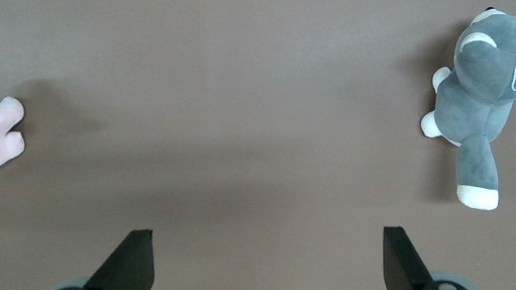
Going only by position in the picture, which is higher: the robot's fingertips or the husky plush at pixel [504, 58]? In the picture, the husky plush at pixel [504, 58] appears higher than the robot's fingertips.
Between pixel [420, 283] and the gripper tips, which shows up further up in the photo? The gripper tips are further up in the photo.
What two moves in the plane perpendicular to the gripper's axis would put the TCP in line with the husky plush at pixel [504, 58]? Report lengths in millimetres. Shift 271 mm right and 65 mm up.
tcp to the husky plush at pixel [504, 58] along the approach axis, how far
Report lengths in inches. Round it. Looks like 13 in.
